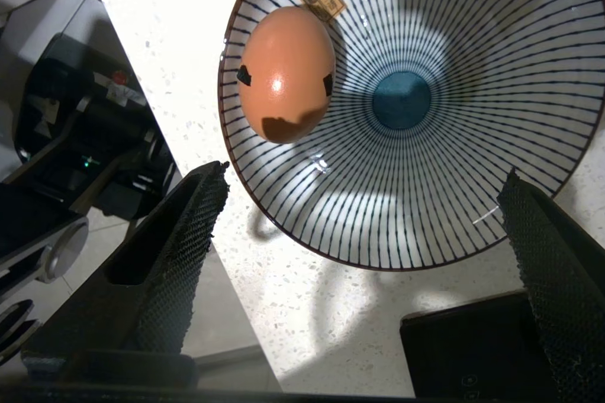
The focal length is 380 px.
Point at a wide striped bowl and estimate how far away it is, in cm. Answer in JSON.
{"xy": [420, 225], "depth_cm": 22.0}
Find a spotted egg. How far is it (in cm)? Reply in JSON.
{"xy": [286, 71], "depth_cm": 15.0}
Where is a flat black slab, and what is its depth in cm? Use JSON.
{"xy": [479, 342], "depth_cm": 26.6}
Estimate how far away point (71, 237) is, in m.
0.68
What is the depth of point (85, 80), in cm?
82.4
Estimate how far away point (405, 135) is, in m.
0.21
